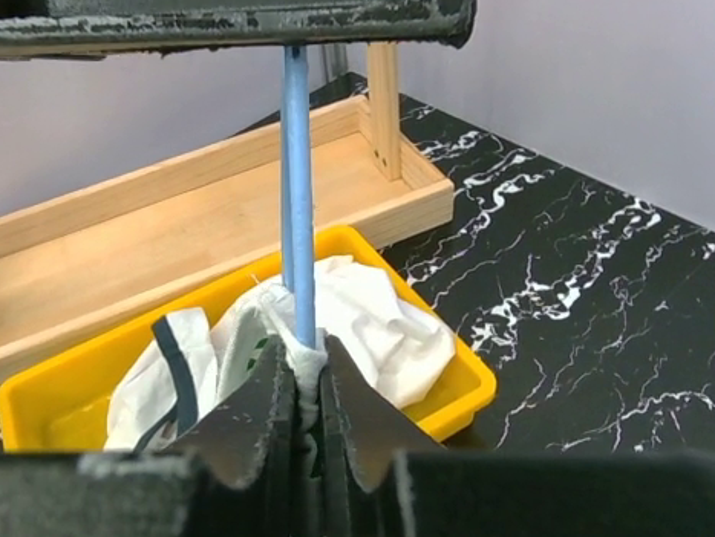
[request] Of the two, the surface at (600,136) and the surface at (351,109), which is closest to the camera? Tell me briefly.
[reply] the surface at (600,136)
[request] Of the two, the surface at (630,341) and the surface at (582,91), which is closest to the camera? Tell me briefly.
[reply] the surface at (630,341)
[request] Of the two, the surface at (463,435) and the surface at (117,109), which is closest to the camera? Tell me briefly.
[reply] the surface at (463,435)
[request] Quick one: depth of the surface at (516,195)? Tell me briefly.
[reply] It's about 737 mm away.
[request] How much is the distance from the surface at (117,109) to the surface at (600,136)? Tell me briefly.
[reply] That's roughly 603 mm.
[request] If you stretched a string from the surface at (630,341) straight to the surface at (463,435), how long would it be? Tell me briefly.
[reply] Around 189 mm.
